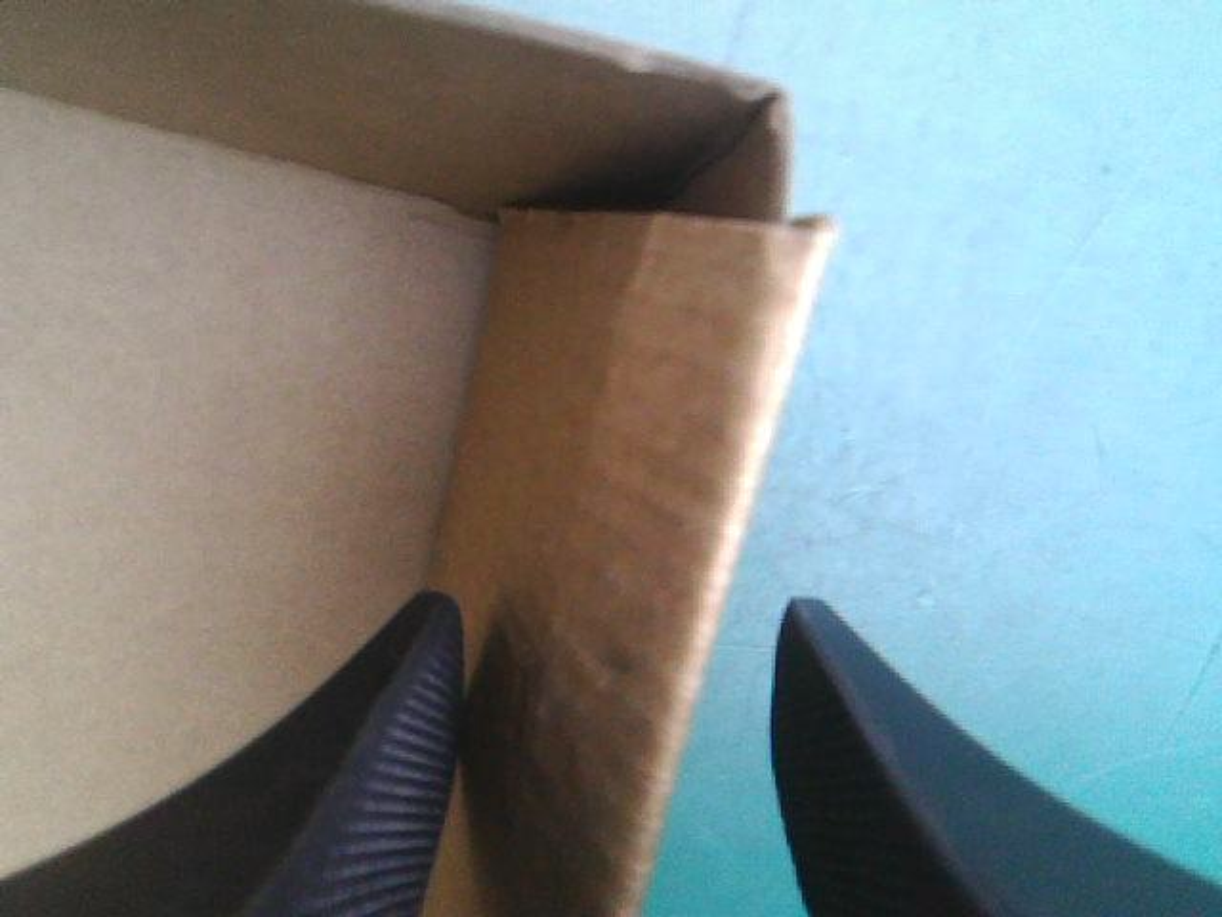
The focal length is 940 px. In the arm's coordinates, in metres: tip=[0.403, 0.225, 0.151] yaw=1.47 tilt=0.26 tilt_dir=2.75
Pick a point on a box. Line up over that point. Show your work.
Box: at (396, 297)
Where the gripper would land: (619, 662)
Error right in the picture ~ -0.037 m
Error up in the picture ~ 0.047 m
Picture right, in the arm's axes = (cos(yaw), sin(yaw)) = (cos(1.47), sin(1.47)) = (0.101, 0.995)
Picture up, in the arm's axes = (-sin(yaw), cos(yaw)) = (-0.995, 0.101)
Move = error right * picture right + error up * picture up = -0.037 * (0.101, 0.995) + 0.047 * (-0.995, 0.101) = (-0.051, -0.032) m
New position = tip + move = (0.403, 0.225) + (-0.051, -0.032) = (0.352, 0.193) m
Length of the move = sqrt((-0.051)**2 + (-0.032)**2) = 0.060 m
Already lined up (within 0.02 m)? 0.060 >= 0.02, so no
